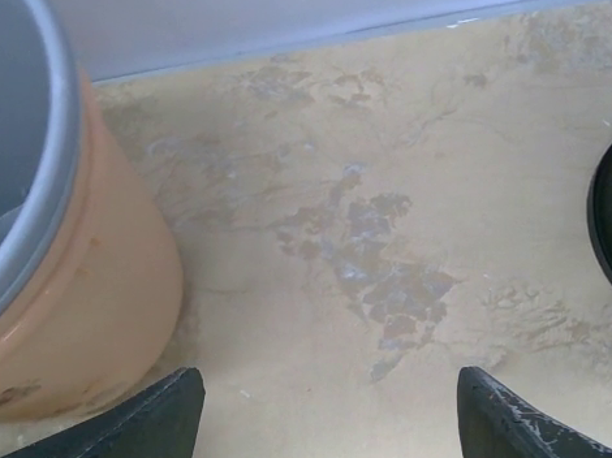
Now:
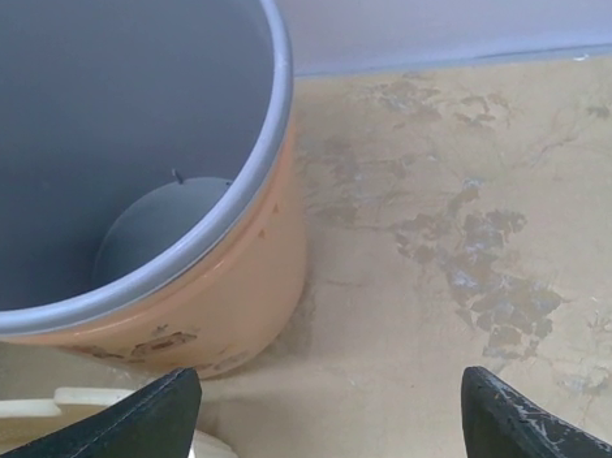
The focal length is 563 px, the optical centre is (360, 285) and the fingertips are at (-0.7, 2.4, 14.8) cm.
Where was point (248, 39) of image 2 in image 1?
[23, 38]
